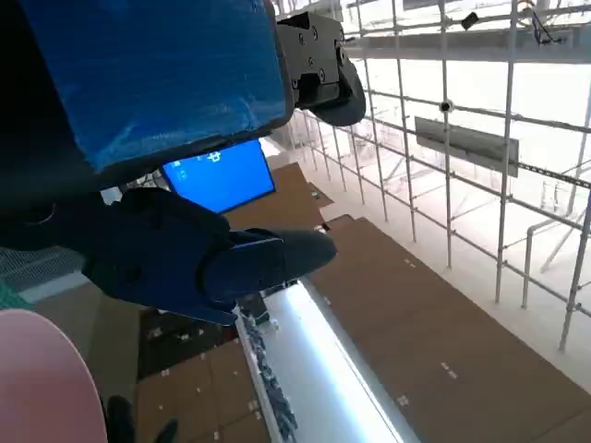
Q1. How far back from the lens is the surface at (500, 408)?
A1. Depth: 1.91 metres.

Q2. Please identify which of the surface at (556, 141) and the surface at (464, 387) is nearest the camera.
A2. The surface at (464, 387) is nearer.

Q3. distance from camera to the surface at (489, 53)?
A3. It's 2.62 metres away.

